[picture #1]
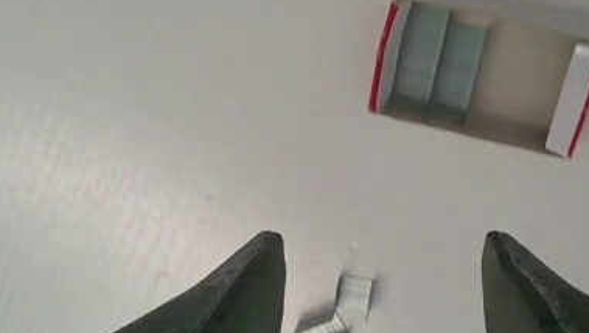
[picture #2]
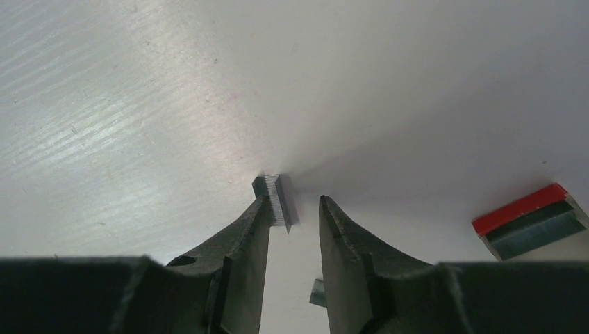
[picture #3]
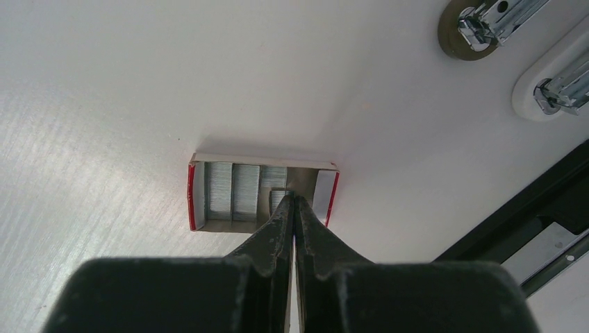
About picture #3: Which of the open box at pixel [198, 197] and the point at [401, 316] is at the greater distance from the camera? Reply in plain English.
Given the open box at pixel [198, 197] and the point at [401, 316], the farther one from the lens is the open box at pixel [198, 197].
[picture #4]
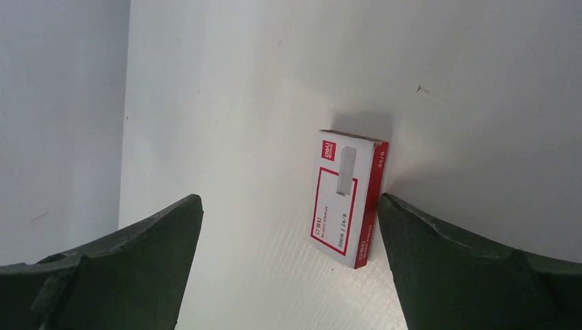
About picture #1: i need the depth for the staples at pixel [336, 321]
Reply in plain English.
The camera is separated from the staples at pixel [336, 321] by 10.0 inches.
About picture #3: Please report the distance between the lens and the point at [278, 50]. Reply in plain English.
From the look of it, the point at [278, 50] is 4.9 inches from the camera.
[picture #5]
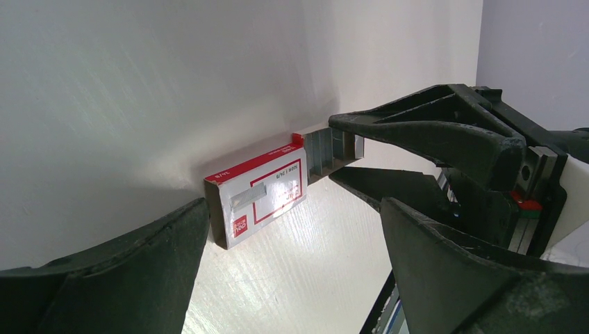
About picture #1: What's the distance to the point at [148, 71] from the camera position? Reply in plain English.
The distance from the camera to the point at [148, 71] is 9.3 inches.
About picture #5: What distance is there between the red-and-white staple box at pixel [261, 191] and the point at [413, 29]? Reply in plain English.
Straight-line distance, the red-and-white staple box at pixel [261, 191] to the point at [413, 29]: 11.3 inches.
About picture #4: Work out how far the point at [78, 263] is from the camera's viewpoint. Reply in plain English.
Measured from the camera, the point at [78, 263] is 2.6 inches away.
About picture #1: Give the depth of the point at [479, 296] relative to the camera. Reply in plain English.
Seen from the camera, the point at [479, 296] lies at a depth of 9.3 inches.
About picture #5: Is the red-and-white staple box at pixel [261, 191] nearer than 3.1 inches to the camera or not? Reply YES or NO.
NO
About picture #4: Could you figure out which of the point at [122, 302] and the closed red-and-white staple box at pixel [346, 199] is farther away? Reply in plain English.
Of the point at [122, 302] and the closed red-and-white staple box at pixel [346, 199], the one sitting further away is the closed red-and-white staple box at pixel [346, 199].
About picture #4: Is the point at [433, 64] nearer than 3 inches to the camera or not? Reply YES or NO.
NO
